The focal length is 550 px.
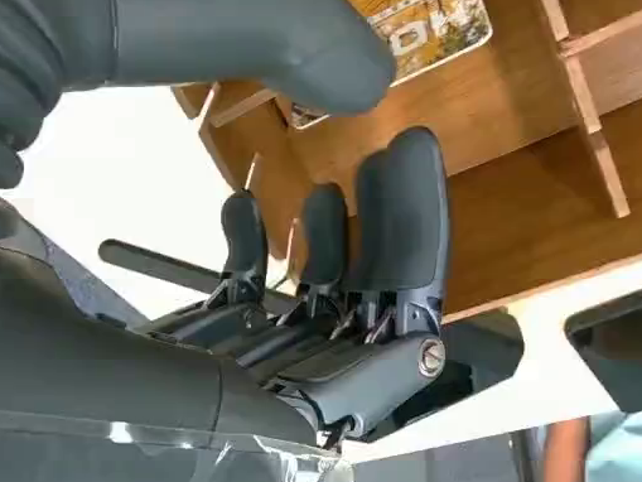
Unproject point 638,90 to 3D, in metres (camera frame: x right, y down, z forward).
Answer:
(0.109, -0.052, 0.174)

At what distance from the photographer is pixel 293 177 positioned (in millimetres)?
212

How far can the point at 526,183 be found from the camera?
0.185m

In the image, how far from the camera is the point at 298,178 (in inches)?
8.51

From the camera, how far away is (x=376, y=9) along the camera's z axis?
0.136 m

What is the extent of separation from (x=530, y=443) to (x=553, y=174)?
1.313 metres

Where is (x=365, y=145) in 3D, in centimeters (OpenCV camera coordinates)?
(1.8, -3.7, 21.4)

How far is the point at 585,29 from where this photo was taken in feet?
0.427

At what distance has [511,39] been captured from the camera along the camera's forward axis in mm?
175

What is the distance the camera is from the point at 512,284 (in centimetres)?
15.9

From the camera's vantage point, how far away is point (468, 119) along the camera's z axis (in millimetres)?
199

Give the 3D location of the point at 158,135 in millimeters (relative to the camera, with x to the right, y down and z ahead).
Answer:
(-81, -53, 289)

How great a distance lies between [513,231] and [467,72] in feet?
0.193

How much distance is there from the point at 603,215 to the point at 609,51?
56 mm

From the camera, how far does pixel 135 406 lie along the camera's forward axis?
8.0 centimetres

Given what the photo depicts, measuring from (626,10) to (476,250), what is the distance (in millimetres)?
83

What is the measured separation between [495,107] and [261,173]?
88 millimetres
